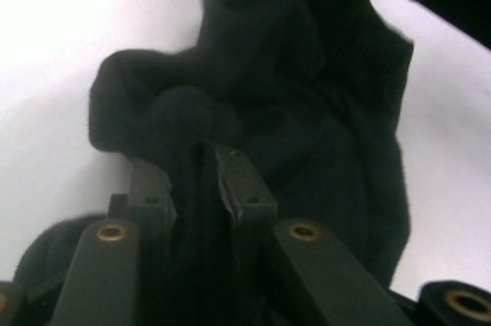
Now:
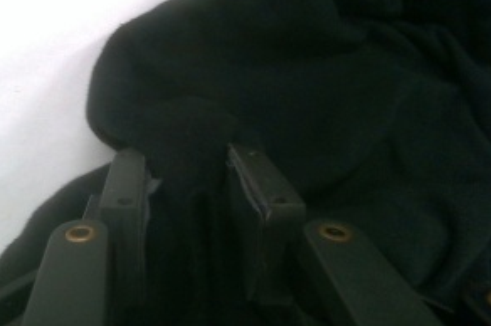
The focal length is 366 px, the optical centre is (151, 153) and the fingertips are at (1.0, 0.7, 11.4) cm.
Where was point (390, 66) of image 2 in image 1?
[302, 118]
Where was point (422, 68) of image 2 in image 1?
[327, 120]
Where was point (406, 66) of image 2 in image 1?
[316, 117]
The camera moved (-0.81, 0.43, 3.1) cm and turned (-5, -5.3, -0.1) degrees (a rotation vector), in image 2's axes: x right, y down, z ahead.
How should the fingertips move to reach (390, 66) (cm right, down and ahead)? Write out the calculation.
Same point in image 1: (302, 118)
Lens distortion: small
Without the rotation = (302, 118) rotated by (5, 5.3, 0.1) degrees = (346, 83)
Disparity in x = 346 − 390 = -44 px
Pixels from centre = 346 − 151 = 195 px
Depth = (focal length × move right − pixels from centre × move ahead) / disparity = (366 × (-0.81) − 195 × 3.1) / (-44) = (-296.46 − 604.5) / (-44) = -900.96 / (-44) = 20.5 cm
Right of the camera = (x − centre x) × depth / focal length = (390 − 151) × 20.5 / 366 = 13.4 cm
Down from the camera = (y − centre y) × depth / focal length = (66 − 153) × 20.5 / 366 = -4.9 cm
From the fingertips = (right, down, depth) − fingertips = (13.4, -4.9, 20.5) − (1.0, 0.7, 11.4) = (12.4, -5.6, 9.1) cm
Between the fingers? no
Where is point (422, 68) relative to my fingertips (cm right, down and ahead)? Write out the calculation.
Same point in image 1: (327, 120)
Lens distortion: small
Without the rotation = (327, 120) rotated by (5, 5.3, 0.1) degrees = (373, 85)
Disparity in x = 373 − 422 = -49 px
Pixels from centre = 373 − 151 = 222 px
Depth = (focal length × move right − pixels from centre × move ahead) / disparity = (366 × (-0.81) − 222 × 3.1) / (-49) = (-296.46 − 688.2) / (-49) = -984.66 / (-49) = 20.1 cm
Right of the camera ≈ 15.1 cm
Down from the camera ≈ -4.7 cm
From the fingertips = (right, down, depth) − fingertips = (15.1, -4.7, 20.1) − (1.0, 0.7, 11.4) = (14.1, -5.4, 8.7) cm
Between the fingers? no
